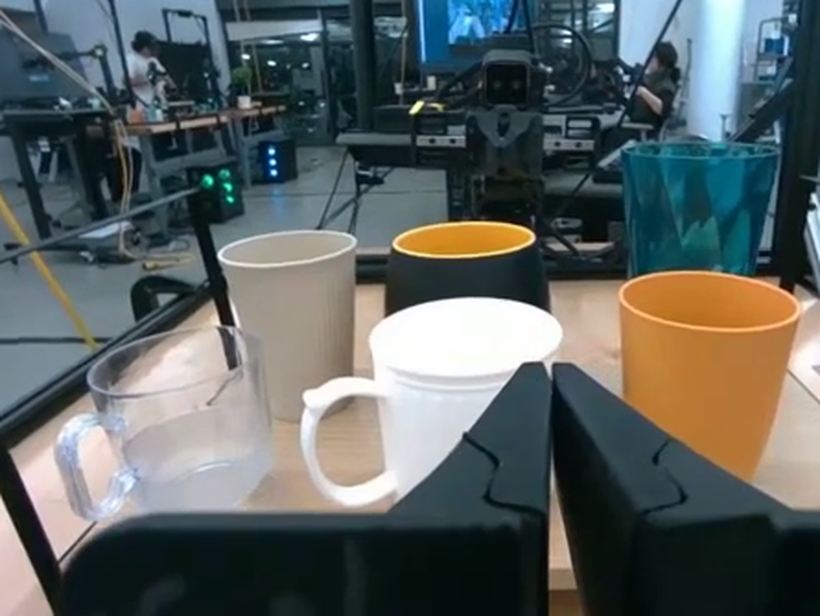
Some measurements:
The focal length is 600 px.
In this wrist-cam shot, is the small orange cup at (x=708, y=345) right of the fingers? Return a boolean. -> true
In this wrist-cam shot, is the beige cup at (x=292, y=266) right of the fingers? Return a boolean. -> false
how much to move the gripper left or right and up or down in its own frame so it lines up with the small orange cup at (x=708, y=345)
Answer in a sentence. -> The sideways and vertical offset from the gripper's axis to the small orange cup at (x=708, y=345) is 7.5 centimeters to the right and 4.7 centimeters down.
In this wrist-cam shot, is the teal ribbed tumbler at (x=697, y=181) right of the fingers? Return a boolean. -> true
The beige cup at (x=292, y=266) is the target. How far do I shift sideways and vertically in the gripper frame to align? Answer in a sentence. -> The alignment correction needed for the beige cup at (x=292, y=266) in the gripper's frame is 12.4 centimeters to the left and 4.6 centimeters down.
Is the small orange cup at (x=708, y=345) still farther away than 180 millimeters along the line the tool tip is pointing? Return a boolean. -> false
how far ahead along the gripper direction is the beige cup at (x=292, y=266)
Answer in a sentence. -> Along the gripper's pointing direction, the beige cup at (x=292, y=266) lies ahead of the fingertips by 22.0 centimeters.
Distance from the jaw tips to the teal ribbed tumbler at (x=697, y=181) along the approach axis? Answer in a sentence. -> The axial distance from the jaws to the teal ribbed tumbler at (x=697, y=181) is 22.1 centimeters.
